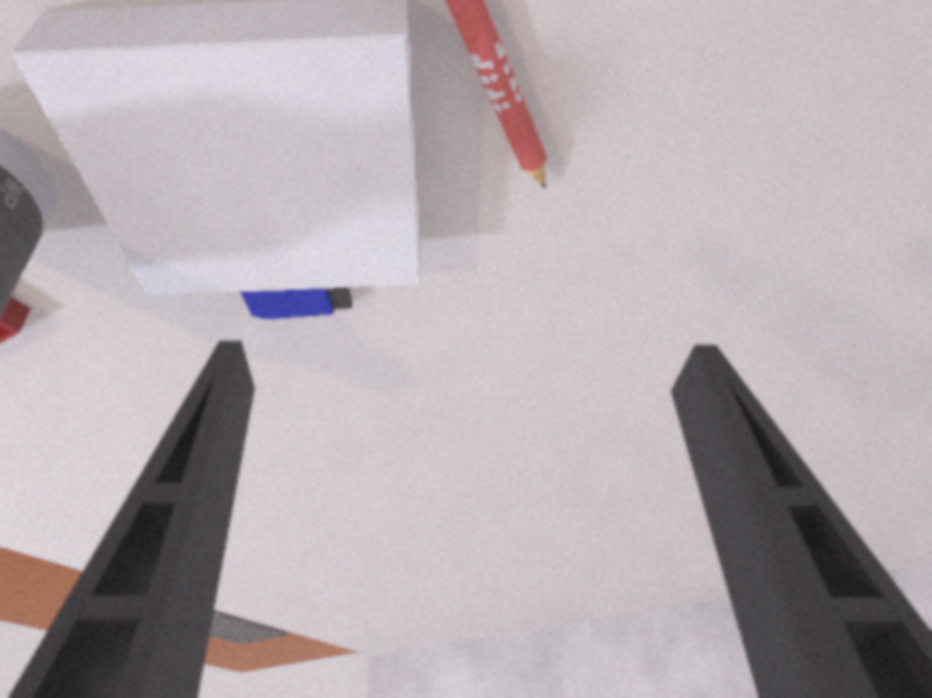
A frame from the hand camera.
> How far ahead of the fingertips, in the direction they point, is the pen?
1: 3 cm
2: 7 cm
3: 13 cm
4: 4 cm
3
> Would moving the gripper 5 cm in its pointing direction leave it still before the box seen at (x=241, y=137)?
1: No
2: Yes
2
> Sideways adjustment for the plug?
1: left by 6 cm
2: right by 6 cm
1
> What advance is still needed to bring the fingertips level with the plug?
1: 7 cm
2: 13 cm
2
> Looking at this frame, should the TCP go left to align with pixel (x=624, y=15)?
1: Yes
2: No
2
